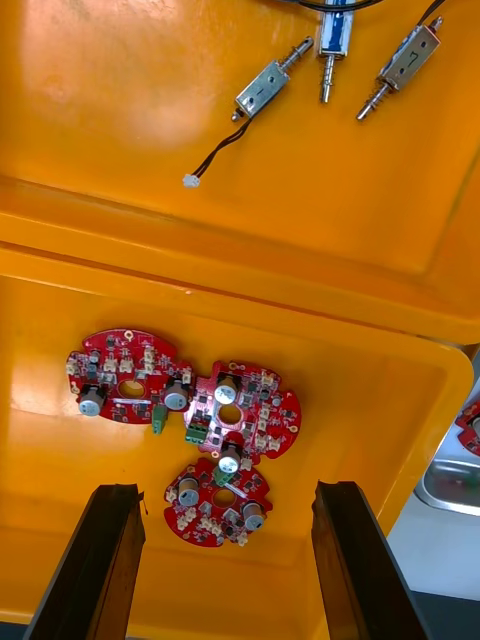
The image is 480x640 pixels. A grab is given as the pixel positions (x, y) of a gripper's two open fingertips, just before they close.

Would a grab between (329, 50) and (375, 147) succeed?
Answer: No

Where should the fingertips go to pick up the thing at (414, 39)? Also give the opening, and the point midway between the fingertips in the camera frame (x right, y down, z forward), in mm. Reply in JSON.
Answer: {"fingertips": [[364, 55], [410, 102]], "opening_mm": 37, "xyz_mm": [90, -132, 222]}

